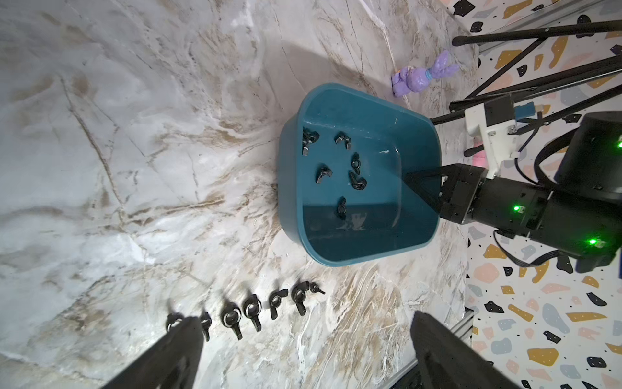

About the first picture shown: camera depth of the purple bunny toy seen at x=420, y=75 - 33 cm.
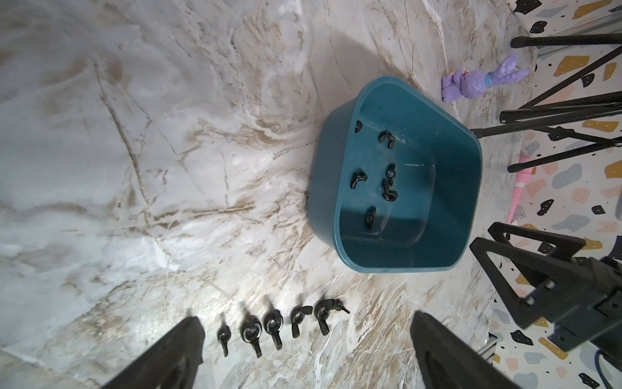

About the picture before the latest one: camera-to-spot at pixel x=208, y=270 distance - 22 cm.
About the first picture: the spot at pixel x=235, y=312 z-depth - 23 cm.
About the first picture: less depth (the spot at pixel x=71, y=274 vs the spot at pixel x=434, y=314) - The spot at pixel x=71, y=274.
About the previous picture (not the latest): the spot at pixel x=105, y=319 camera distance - 17 cm.
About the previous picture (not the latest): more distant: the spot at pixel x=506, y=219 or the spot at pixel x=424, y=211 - The spot at pixel x=424, y=211.
